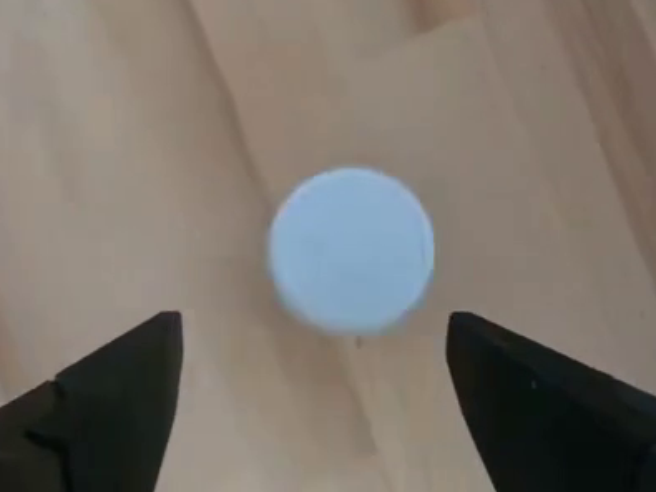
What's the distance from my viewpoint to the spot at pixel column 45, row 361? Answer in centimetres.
Looking through the camera, the spot at pixel column 45, row 361 is about 20.5 cm away.
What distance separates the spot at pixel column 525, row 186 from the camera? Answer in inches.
Looking through the camera, the spot at pixel column 525, row 186 is about 7.6 in away.
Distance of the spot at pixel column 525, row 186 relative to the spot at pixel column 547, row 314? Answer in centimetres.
distance from the spot at pixel column 547, row 314 to the spot at pixel column 525, row 186 is roughly 4.5 cm
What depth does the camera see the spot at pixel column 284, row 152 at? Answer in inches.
The z-distance from the camera to the spot at pixel column 284, row 152 is 7.7 in.
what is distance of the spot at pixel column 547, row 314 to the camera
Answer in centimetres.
Measured from the camera, the spot at pixel column 547, row 314 is 19.5 cm away.
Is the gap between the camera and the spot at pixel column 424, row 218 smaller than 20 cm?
Yep.
